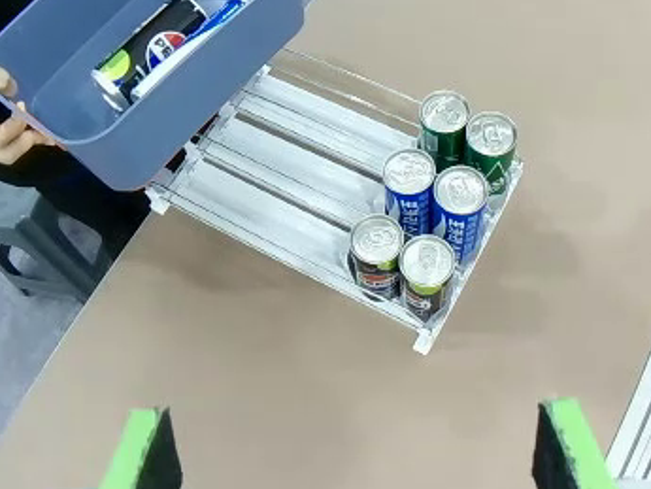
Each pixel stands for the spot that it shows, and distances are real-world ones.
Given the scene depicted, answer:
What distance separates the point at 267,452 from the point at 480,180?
0.354m

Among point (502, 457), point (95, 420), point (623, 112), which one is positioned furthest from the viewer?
point (623, 112)

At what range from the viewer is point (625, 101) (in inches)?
31.58

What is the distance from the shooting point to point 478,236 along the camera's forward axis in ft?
2.232

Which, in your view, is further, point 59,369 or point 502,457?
point 59,369

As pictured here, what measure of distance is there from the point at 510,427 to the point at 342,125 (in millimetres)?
412

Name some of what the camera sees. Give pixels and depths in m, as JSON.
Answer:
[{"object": "tabletop", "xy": [582, 31], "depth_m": 0.851}]

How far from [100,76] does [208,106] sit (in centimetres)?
10.2

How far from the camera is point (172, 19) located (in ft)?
1.923

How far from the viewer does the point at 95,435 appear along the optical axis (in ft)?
2.357

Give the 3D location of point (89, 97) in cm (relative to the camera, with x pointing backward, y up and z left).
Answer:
(-63.4, 14.3, 23.5)

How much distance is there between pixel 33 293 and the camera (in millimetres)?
1793

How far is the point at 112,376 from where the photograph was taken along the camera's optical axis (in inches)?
29.29

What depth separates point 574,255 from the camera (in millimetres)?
732

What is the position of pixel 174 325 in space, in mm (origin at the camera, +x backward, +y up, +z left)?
(-760, -93, 172)

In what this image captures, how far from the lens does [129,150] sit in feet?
1.780

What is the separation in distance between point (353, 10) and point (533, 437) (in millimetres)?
609

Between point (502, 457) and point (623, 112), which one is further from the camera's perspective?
point (623, 112)
